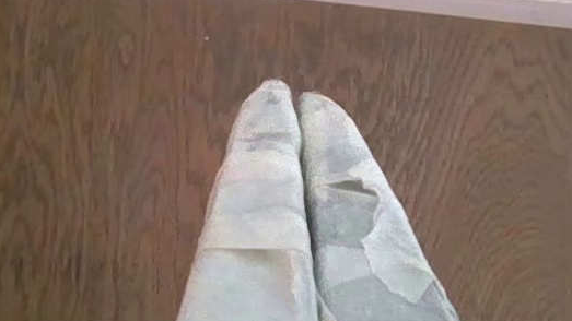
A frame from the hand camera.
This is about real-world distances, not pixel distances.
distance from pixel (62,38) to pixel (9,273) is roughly 22 cm
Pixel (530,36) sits 72 cm from the camera.
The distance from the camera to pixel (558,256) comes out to 69 cm.
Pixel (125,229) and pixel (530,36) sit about 44 cm from each other.
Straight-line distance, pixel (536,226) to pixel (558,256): 3 cm.
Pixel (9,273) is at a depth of 61 cm.
